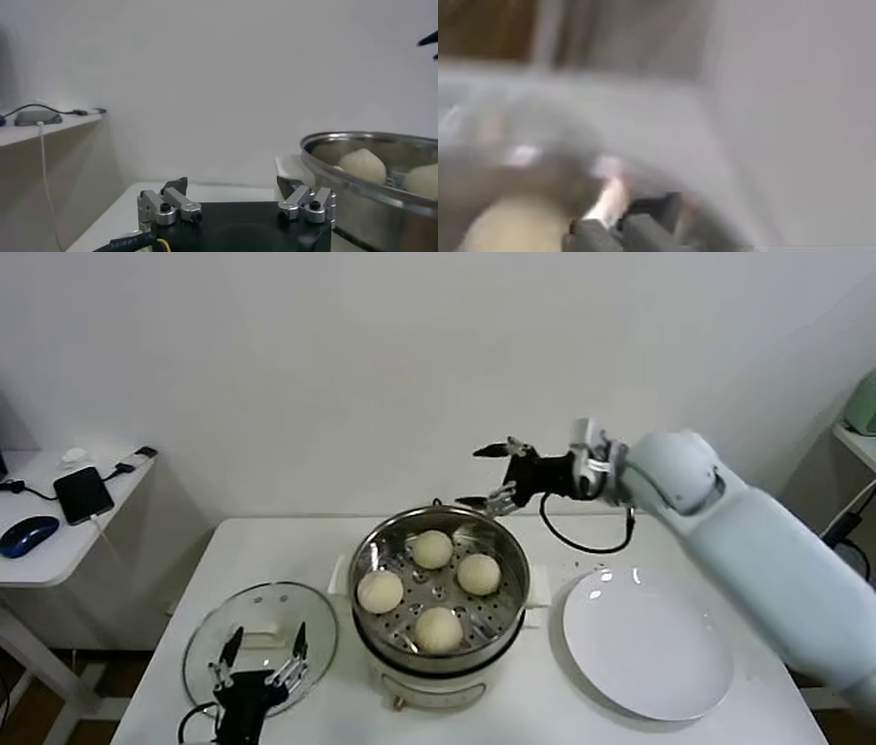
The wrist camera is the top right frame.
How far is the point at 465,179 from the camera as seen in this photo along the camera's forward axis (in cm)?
41.1

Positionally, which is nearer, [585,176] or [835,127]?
[585,176]

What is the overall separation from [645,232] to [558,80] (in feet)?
2.09

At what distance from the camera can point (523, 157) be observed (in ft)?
1.39

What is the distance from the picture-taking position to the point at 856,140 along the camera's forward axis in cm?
59.6

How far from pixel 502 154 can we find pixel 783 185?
1.375 feet

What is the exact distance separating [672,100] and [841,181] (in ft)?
0.94

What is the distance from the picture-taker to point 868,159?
1.888ft

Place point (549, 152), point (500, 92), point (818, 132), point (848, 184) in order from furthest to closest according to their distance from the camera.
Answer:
point (500, 92) → point (818, 132) → point (848, 184) → point (549, 152)

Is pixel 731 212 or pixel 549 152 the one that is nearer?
pixel 549 152

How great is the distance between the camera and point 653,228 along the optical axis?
0.17 meters

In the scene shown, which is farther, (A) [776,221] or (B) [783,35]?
(B) [783,35]

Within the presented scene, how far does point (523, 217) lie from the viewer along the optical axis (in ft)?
1.39

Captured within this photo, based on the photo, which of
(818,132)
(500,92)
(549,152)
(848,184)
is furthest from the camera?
(500,92)

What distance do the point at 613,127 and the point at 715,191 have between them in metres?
0.16

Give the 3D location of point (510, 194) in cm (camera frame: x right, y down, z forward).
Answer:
(-10.2, 4.8, 42.7)

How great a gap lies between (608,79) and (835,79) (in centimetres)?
33.1

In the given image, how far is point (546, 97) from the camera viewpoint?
2.495 feet

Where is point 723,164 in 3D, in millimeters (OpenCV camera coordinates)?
(90, 51, 737)

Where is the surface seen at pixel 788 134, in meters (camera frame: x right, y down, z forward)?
(0.181, 0.012, 0.745)

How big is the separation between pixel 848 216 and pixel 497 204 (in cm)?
37.8

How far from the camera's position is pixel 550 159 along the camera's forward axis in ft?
1.41

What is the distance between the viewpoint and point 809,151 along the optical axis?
69.1 cm
